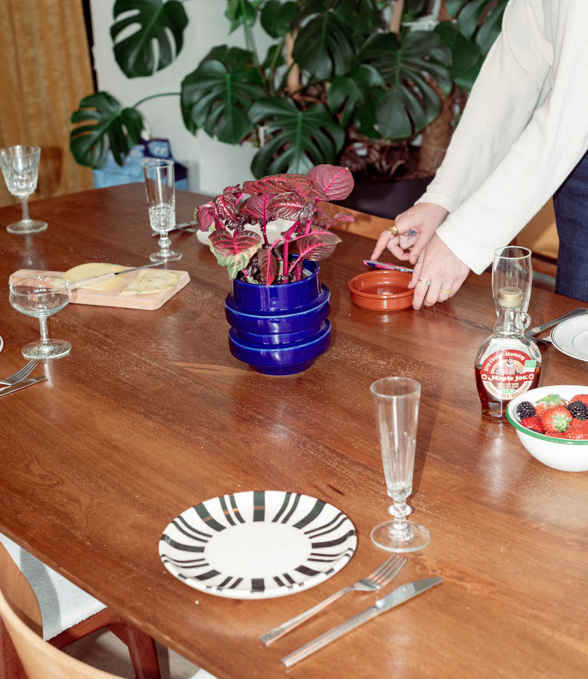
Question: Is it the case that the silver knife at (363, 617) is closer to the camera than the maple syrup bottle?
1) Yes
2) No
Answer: 1

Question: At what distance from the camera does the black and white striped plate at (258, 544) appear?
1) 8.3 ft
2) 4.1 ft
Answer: 2

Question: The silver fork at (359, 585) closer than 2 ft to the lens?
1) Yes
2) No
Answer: 2

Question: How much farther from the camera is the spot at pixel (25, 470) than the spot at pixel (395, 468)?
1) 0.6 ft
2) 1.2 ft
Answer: 1

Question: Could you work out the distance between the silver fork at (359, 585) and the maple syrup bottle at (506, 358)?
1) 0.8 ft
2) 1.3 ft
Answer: 2

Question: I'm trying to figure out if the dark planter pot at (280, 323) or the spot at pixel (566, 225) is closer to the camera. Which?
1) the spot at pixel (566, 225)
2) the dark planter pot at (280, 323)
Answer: 2

